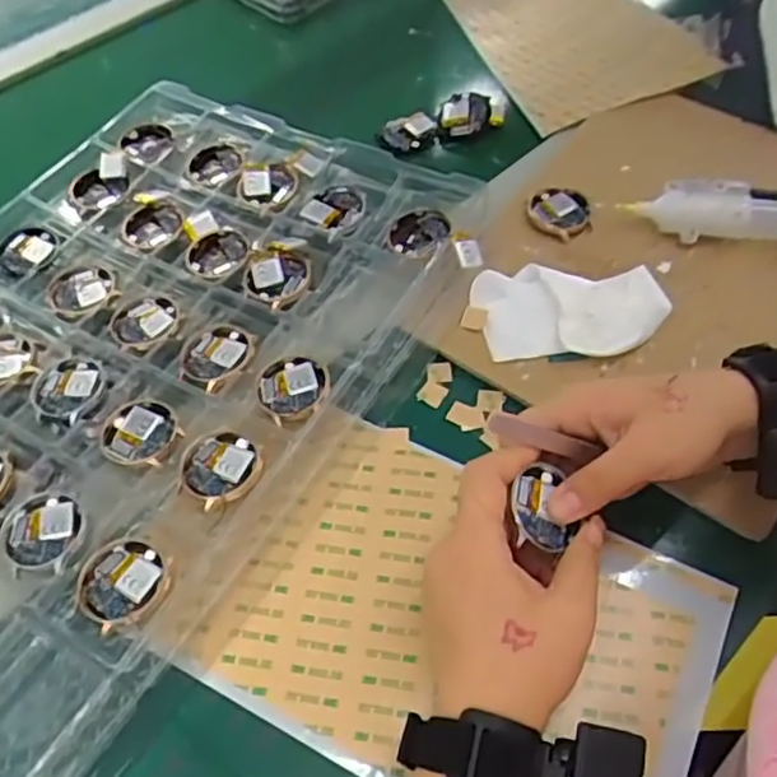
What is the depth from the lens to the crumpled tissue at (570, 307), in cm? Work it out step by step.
Opposite edges: (472, 307), (667, 295)
Real size across the line of sight ≈ 12.5 cm
Size in pixels = √((667 - 472)² + (307 - 295)²) = 195 px
Focal length ≈ 750 px
Depth = focal length × real size / size in pixels = 750 × 12.5 / 195 = 48.1 cm
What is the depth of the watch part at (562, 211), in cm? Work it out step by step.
Opposite edges: (526, 214), (591, 214)
Real size across the line of sight ≈ 4.6 cm
Size in pixels = 591 - 526 = 65 px
Depth = focal length × real size / size in pixels = 750 × 4.6 / 65 = 53.1 cm
